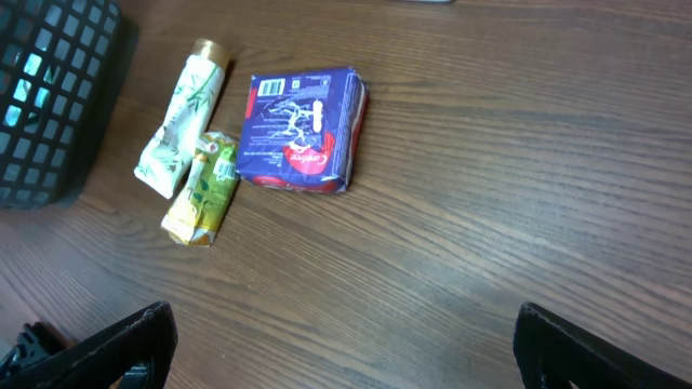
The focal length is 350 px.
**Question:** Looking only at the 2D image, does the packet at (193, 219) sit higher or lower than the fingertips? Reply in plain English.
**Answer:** In the 2D image, the packet at (193, 219) appears higher than the fingertips.

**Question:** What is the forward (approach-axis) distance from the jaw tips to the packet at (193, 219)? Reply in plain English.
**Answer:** Along where the gripper points, the separation between its tips and the packet at (193, 219) is 281 mm.

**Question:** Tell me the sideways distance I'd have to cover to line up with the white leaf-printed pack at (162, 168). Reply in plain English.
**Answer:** Lining my fingers up with the white leaf-printed pack at (162, 168) takes a sideways move of 226 mm to the left.

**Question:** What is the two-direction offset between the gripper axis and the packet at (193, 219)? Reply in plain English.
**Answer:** To center the packet at (193, 219) on the tool axis, the gripper moves 175 mm to the left and 125 mm down.

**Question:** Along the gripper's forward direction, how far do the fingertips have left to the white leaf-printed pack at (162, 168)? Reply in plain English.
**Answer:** Ignoring sideways offset, the white leaf-printed pack at (162, 168) is ahead of the fingertips along the gripper's axis by 335 mm.

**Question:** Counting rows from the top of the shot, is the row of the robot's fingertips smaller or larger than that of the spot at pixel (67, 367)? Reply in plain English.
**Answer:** The row number is smaller for the robot's fingertips.

